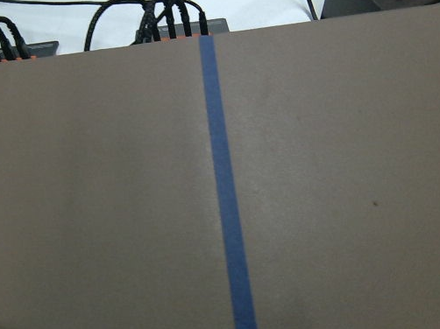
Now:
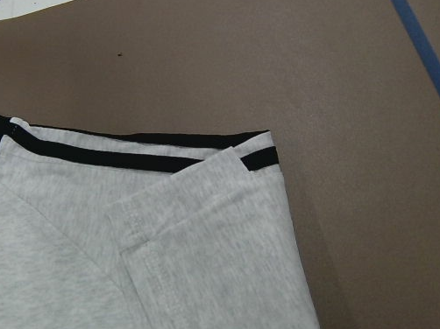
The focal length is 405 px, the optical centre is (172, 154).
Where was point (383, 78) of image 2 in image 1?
[177, 264]
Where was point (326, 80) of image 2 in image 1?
[109, 255]
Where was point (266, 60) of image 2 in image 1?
[49, 210]
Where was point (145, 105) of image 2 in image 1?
out of view
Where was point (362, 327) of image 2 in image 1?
out of view
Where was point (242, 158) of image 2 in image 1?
out of view
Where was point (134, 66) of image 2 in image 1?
out of view
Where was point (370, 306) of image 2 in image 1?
out of view
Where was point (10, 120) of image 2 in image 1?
out of view
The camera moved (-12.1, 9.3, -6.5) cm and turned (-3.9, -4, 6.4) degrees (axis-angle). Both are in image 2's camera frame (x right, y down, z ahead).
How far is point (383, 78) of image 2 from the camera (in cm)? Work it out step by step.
Match in image 1: (177, 264)
Lens distortion: small
Corrected for the turn = (177, 264) rotated by (3.9, 4, -6.4) degrees = (216, 233)
Disparity in x = 216 - 383 = -167 px
Pixels from centre = 216 - 172 = 44 px
Depth = (focal length * move right - pixels from centre * move ahead) / disparity = (405 * (-12.1) - 44 * (-6.5)) / (-167) = (-4900.5 - (-286)) / (-167) = -4614.5 / (-167) = 27.6 cm
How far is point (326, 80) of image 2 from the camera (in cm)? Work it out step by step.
Match in image 1: (109, 255)
Lens distortion: small
Corrected for the turn = (109, 255) rotated by (3.9, 4, -6.4) degrees = (148, 230)
Disparity in x = 148 - 326 = -178 px
Pixels from centre = 148 - 172 = -24 px
Depth = (focal length * move right - pixels from centre * move ahead) / disparity = (405 * (-12.1) - (-24) * (-6.5)) / (-178) = (-4900.5 - 156) / (-178) = -5056.5 / (-178) = 28.4 cm
